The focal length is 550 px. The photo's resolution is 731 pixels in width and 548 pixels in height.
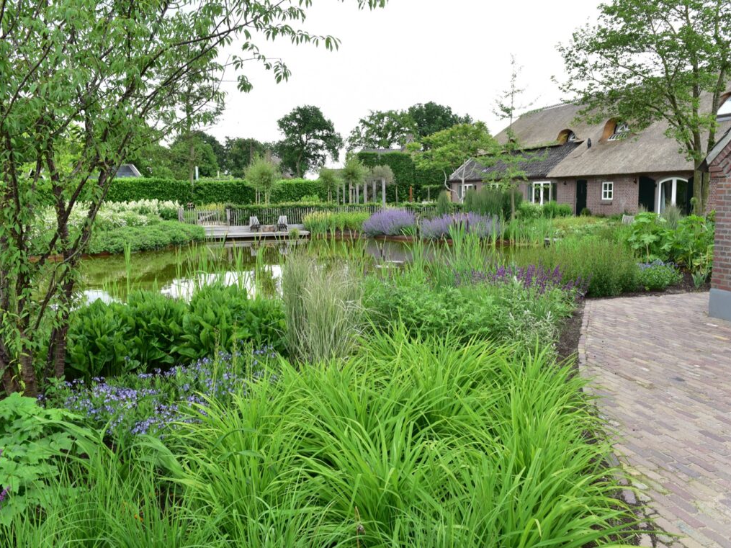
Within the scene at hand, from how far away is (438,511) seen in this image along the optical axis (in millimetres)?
2049

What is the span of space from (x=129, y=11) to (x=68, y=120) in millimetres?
743

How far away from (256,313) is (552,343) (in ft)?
8.27

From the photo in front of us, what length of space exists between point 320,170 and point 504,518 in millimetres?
31058

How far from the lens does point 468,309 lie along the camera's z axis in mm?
4921

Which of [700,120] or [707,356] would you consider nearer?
[707,356]

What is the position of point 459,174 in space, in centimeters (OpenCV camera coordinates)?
(687, -724, 4013)

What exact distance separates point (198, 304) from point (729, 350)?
515 centimetres

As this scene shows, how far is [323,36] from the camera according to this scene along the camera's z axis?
141 inches

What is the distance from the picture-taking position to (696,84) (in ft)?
56.6

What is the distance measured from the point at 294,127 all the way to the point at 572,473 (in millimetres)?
64266

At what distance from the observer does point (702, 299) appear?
808 cm

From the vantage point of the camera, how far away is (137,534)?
193 centimetres

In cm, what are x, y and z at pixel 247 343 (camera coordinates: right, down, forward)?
(-92, 54, 431)

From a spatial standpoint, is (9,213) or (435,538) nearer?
(435,538)

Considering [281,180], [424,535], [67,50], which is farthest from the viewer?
[281,180]

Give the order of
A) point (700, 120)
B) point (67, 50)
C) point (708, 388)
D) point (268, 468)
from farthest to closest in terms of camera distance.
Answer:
1. point (700, 120)
2. point (708, 388)
3. point (67, 50)
4. point (268, 468)

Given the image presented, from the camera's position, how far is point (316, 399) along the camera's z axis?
2750 mm

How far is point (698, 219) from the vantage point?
10267 millimetres

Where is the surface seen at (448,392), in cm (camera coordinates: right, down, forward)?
(46, 66, 308)

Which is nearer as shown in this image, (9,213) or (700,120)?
(9,213)

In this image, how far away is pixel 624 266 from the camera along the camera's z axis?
28.4ft

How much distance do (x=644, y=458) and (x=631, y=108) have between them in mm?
17496
